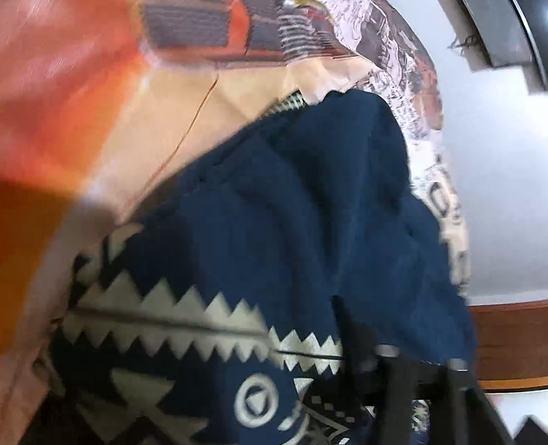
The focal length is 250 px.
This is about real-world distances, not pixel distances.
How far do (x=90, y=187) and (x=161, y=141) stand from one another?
0.031 m

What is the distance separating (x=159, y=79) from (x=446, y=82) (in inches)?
55.71

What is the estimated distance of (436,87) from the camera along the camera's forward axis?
0.463 m

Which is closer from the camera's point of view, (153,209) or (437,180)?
(153,209)

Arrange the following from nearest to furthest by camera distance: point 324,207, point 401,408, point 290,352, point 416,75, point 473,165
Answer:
point 401,408 → point 290,352 → point 324,207 → point 416,75 → point 473,165

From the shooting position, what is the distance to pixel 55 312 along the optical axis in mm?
59

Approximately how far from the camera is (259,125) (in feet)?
0.381

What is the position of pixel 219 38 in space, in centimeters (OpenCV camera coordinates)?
(-2.3, -8.2, 8.8)

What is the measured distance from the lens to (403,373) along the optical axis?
6.4cm

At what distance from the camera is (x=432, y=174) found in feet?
0.774

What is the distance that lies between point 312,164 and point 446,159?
24.37 inches

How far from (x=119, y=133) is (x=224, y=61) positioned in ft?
0.192

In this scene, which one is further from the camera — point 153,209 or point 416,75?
point 416,75

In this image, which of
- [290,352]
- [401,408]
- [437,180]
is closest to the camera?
[401,408]

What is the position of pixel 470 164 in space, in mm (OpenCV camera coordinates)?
(1145, -354, 1119)

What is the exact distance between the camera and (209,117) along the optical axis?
0.330 ft

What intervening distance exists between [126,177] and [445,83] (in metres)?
1.437

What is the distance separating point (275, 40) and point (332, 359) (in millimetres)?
168

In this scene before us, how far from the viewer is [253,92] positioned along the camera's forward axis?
0.119 metres

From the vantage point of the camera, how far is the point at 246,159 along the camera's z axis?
3.88 inches

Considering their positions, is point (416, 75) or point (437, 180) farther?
point (416, 75)

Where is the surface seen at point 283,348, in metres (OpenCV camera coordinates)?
(0.003, 0.038, 0.069)

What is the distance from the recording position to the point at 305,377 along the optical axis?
70 mm
